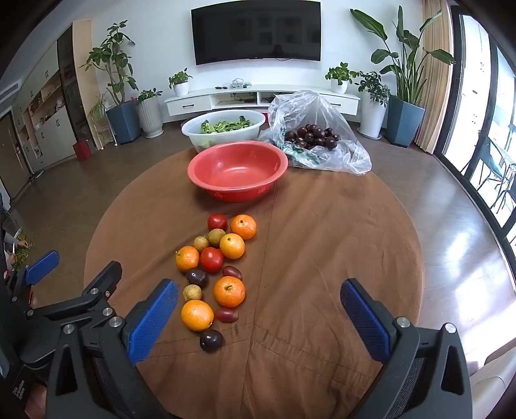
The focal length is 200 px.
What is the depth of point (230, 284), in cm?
22.8
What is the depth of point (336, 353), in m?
0.183
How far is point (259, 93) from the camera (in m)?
1.685
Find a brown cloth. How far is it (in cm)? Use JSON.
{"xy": [292, 357], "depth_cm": 18.7}
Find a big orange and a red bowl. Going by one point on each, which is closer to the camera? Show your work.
Big orange: at (228, 290), depth ≈ 22.3 cm
Red bowl: at (241, 170), depth ≈ 44.3 cm
Compare the depths: 22.3 < 44.3
Answer: big orange
